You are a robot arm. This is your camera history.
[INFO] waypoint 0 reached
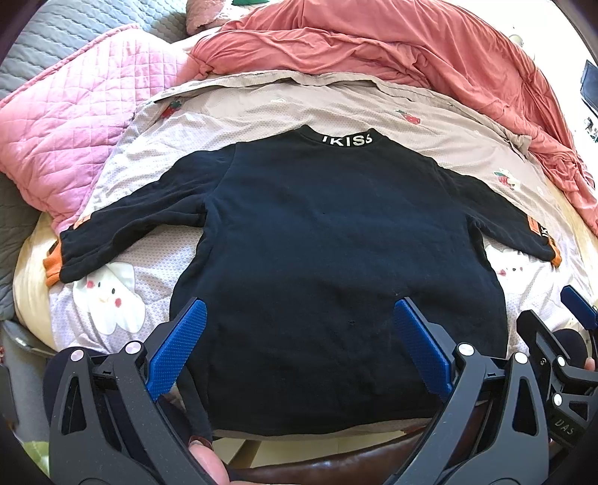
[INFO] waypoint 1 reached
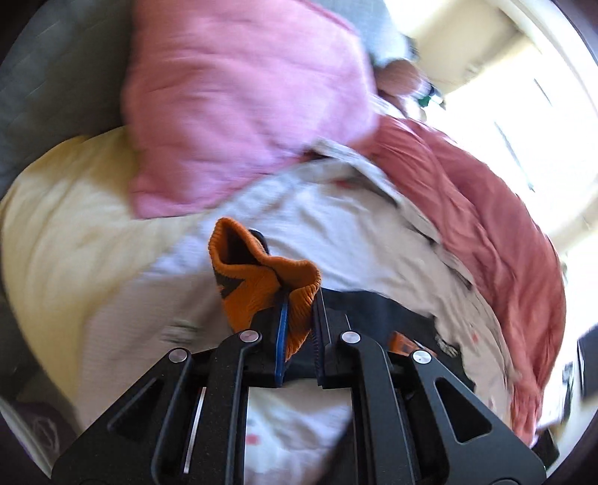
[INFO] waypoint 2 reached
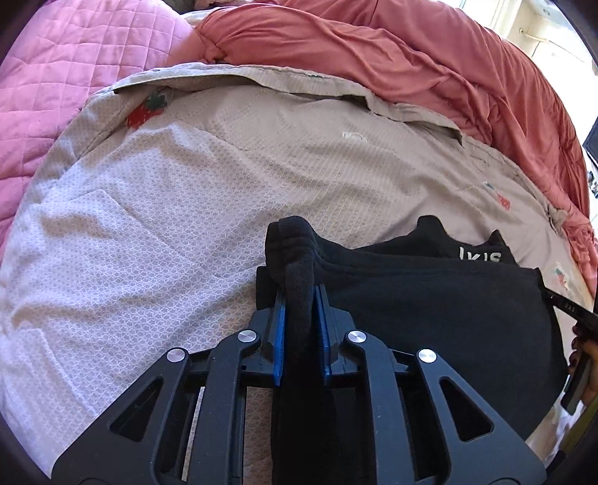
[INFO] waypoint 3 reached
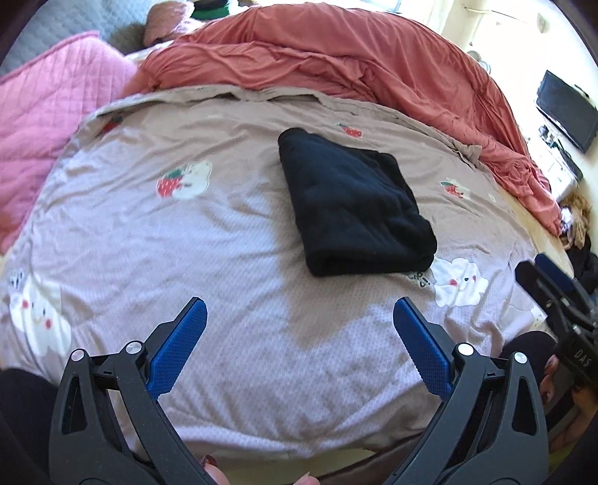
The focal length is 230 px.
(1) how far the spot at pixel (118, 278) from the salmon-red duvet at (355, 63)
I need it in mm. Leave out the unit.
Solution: 781
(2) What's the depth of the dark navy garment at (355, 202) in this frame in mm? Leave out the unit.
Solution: 259
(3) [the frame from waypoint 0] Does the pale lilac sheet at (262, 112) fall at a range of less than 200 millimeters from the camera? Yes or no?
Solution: No
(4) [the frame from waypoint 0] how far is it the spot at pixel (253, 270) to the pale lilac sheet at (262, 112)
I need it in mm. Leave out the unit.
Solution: 353
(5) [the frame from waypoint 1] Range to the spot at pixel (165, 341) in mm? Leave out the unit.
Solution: 161
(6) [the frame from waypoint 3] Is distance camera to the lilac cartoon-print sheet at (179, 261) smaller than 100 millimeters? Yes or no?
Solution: No
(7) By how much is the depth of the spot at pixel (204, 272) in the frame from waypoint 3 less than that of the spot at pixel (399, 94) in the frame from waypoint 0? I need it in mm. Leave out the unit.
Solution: 285
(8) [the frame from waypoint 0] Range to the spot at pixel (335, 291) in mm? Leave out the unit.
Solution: 228
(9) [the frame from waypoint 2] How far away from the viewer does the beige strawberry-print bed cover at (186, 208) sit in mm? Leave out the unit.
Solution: 153
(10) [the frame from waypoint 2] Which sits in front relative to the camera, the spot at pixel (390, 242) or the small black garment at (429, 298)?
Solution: small black garment at (429, 298)
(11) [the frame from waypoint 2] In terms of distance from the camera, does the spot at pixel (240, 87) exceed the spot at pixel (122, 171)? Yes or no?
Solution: Yes
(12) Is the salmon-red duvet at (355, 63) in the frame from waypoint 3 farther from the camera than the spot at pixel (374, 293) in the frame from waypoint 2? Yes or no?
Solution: Yes
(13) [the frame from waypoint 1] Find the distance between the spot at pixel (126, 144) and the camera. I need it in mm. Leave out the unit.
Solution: 235
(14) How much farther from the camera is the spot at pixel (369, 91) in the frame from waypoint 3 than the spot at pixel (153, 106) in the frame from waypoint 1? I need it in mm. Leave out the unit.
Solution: 442
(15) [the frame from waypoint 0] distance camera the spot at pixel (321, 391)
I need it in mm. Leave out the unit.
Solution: 182
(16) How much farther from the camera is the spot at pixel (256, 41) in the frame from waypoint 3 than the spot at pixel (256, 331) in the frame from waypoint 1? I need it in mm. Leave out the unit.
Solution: 397
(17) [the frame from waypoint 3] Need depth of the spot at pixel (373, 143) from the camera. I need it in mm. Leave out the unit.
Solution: 487
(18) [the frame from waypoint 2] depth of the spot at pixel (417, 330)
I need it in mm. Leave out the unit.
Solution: 117
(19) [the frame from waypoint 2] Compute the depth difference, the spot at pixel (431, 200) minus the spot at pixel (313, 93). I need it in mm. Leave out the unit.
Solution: -51
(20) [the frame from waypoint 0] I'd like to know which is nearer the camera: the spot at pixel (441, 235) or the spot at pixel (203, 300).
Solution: spot at pixel (203, 300)
